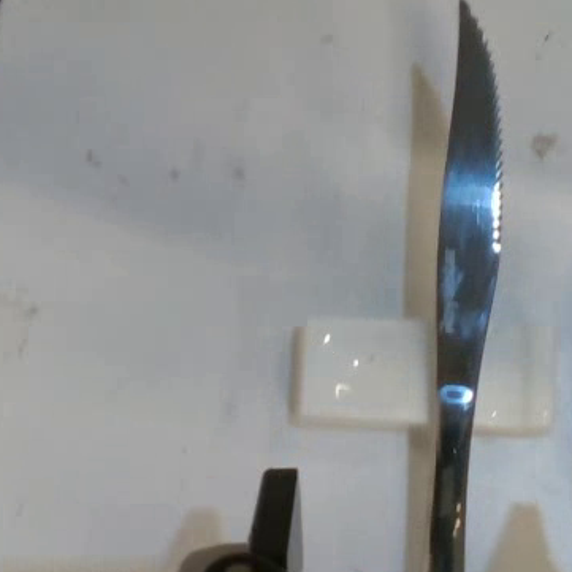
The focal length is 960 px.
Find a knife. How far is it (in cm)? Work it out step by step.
Position in the image: (471, 190)
Edge pixels: (437, 324), (487, 328)
Span in pixels = √((487 - 437)² + (328 - 324)²) = 50 px
Actual span ≈ 1.5 cm
Distance from the camera = focal length × actual span / span in pixels = 960 × 1.5 / 50 = 28.8 cm
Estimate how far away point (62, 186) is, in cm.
30.8
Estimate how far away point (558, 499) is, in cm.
28.2
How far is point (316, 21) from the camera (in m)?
0.32
